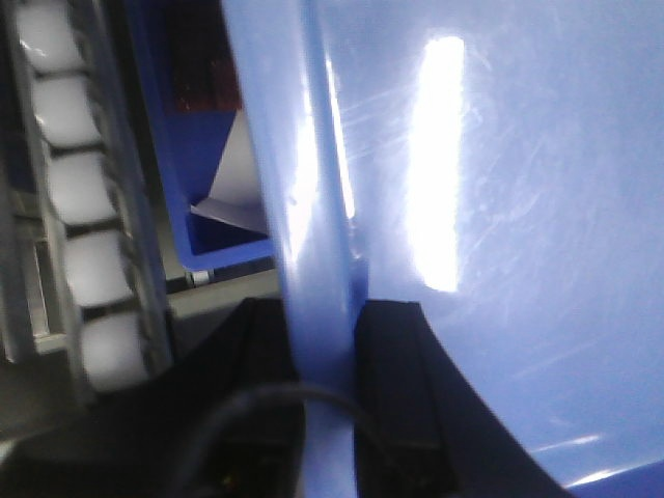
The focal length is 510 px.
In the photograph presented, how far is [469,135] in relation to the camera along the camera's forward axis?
13.5 cm

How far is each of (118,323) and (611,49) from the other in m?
0.20

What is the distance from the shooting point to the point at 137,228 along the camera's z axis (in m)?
0.23

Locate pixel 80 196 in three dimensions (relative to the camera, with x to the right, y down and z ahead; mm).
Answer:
(-101, -12, 220)

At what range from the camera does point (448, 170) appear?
0.14 m

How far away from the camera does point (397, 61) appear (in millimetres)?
127

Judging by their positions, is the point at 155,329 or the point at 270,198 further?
the point at 155,329

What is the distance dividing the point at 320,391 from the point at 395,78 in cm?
7.6

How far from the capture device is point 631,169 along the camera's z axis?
0.15 metres

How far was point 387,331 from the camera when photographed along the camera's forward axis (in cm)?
9.6

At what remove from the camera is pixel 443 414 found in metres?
0.07

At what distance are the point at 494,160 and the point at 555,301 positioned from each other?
4.7 cm

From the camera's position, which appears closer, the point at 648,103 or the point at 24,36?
the point at 648,103

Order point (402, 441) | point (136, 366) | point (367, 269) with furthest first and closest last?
point (136, 366)
point (367, 269)
point (402, 441)

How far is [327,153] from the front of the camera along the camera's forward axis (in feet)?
0.29

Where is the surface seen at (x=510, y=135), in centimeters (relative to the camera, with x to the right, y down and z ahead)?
(5.1, -2.4, 13.8)

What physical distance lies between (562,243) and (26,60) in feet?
0.73

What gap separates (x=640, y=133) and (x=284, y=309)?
0.12 metres

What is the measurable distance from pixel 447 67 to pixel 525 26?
0.02 meters

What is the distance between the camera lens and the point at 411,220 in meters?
0.13

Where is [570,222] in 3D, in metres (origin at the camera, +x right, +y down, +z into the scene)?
(0.071, -0.001, 0.147)

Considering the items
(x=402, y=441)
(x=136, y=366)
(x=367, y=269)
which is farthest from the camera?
(x=136, y=366)

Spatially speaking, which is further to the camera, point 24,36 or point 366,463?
point 24,36
